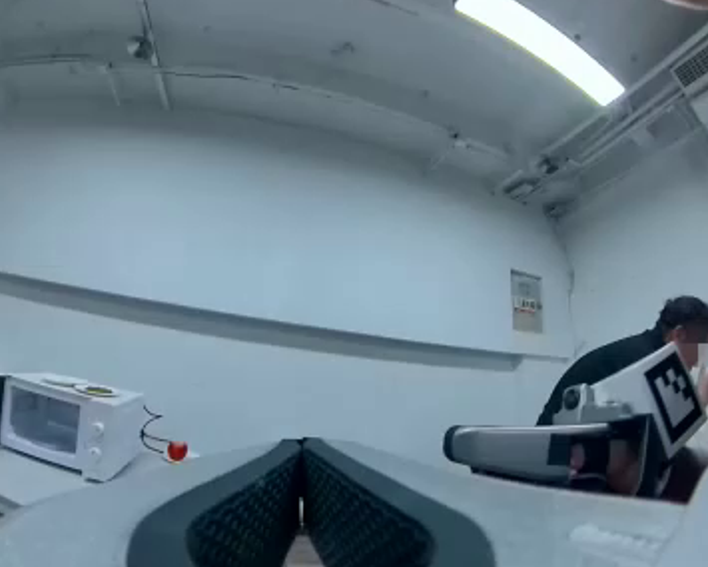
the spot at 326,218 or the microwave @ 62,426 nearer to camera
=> microwave @ 62,426
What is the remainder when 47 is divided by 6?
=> Five
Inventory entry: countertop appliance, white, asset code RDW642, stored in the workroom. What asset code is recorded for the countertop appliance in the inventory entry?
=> The recorded asset code is RDW642.
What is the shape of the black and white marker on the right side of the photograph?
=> Square
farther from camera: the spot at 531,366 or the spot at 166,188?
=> spot at 531,366
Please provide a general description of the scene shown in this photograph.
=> The photograph shows a room with pale walls, exposed ceiling fixtures and a bright overhead light, seen from behind the dark jaws of a gripper. A white oven-like appliance and a small red object rest on a surface to the left. On the right, a person with dark hair and dark clothing leans forward behind a device bearing a black and white square marker.
